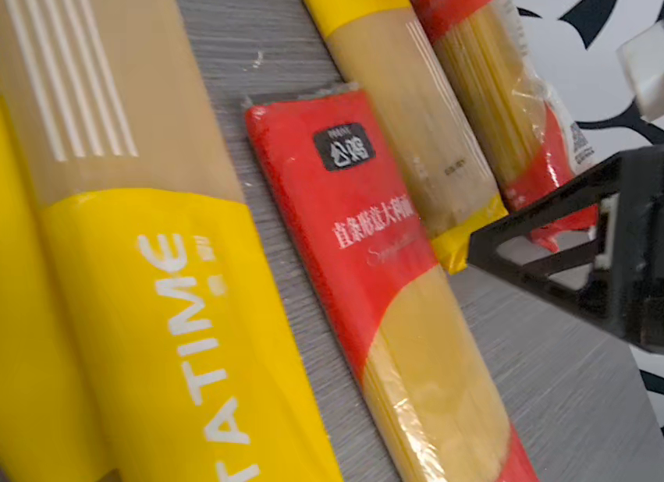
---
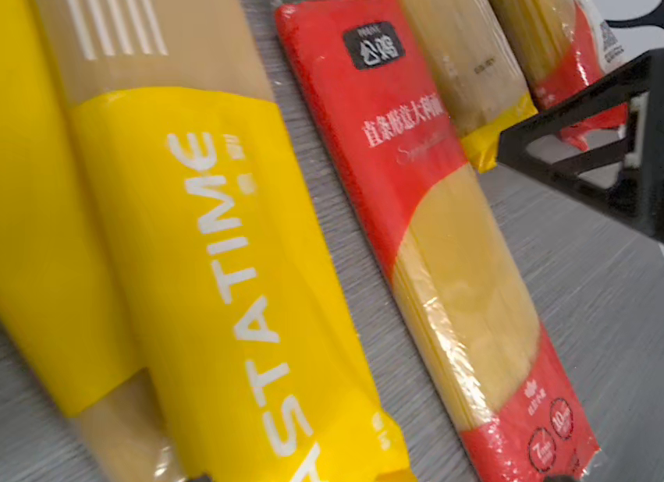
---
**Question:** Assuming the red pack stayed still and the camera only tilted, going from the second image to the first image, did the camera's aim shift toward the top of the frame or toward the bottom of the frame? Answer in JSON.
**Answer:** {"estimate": "toward the top of the frame"}

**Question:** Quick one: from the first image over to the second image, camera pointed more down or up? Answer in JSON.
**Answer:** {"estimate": "down"}

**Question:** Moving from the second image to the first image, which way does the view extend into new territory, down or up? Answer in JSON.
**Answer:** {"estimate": "up"}

